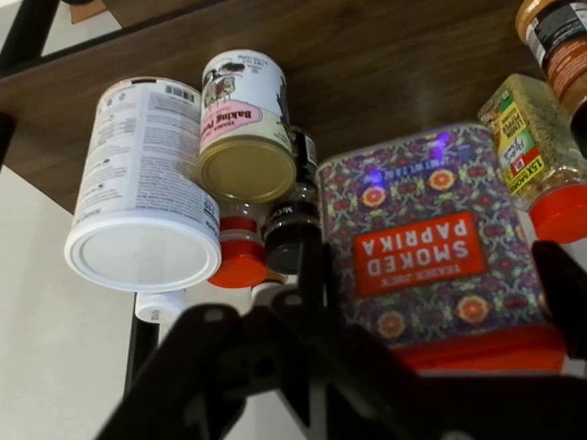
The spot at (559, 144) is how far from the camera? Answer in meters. Its depth is about 0.360 m.
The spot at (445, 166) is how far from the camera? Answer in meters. Its depth is about 0.152 m.
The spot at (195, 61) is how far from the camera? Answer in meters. Its depth is about 0.390 m.
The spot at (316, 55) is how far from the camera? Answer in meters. Its depth is about 0.388 m.
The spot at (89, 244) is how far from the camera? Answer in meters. Its depth is about 0.342 m.
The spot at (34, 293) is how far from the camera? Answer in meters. Its depth is about 0.846 m.
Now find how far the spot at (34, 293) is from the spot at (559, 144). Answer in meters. The distance is about 0.817 m.
